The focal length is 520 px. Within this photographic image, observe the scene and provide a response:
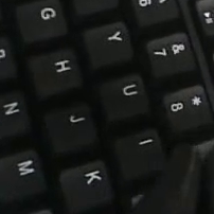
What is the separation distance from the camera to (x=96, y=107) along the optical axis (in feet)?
0.567

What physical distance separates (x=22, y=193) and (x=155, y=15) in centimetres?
7.0

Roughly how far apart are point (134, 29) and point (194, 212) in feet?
0.314

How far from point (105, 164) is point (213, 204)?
3.27 inches

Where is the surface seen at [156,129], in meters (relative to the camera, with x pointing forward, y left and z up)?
(0.170, -0.016, -0.007)

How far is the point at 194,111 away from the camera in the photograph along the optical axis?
16.9 centimetres

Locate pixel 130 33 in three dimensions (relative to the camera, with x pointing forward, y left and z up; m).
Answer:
(0.177, -0.008, 0.025)

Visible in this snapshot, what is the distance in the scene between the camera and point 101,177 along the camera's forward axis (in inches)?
6.66

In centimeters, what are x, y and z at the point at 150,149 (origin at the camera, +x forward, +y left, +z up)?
(16.9, -1.4, -1.4)

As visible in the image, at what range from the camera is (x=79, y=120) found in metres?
0.172

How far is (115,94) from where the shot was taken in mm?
172

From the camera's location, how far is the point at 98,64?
17.3cm

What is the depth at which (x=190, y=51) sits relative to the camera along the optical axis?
0.564ft

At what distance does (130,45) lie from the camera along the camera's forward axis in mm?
173

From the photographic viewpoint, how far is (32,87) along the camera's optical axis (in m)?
0.174

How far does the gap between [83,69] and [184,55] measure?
34 mm

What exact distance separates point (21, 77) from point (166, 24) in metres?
0.050
